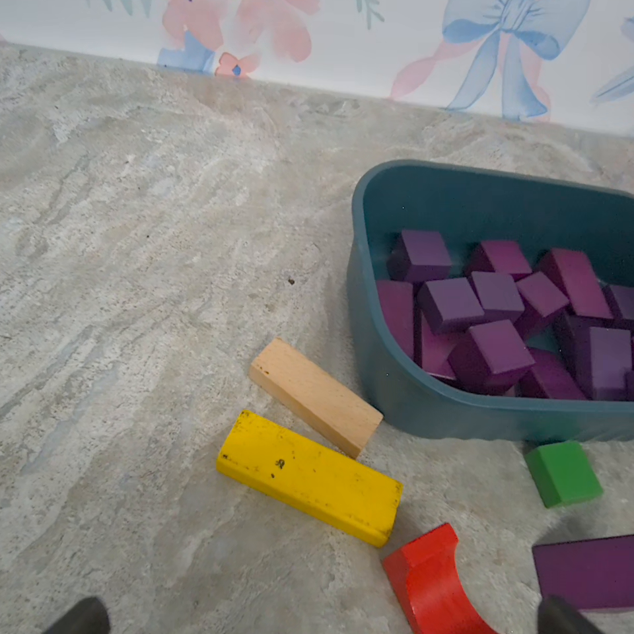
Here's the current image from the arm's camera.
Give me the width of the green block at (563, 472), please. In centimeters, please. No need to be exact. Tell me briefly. The width of the green block at (563, 472) is 3 centimeters.
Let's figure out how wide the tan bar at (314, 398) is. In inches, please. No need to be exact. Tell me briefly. The tan bar at (314, 398) is approximately 1 inch in width.
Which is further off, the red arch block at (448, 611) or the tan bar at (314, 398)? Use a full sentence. Of the red arch block at (448, 611) and the tan bar at (314, 398), the camera is farther from the tan bar.
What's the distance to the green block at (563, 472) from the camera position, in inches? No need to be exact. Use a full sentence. The estimated depth of the green block at (563, 472) from the camera is 10 inches.
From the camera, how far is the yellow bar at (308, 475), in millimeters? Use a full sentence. Seen from the camera, the yellow bar at (308, 475) lies at a depth of 215 millimeters.
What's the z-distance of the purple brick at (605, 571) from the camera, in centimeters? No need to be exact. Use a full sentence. Seen from the camera, the purple brick at (605, 571) lies at a depth of 21 centimeters.
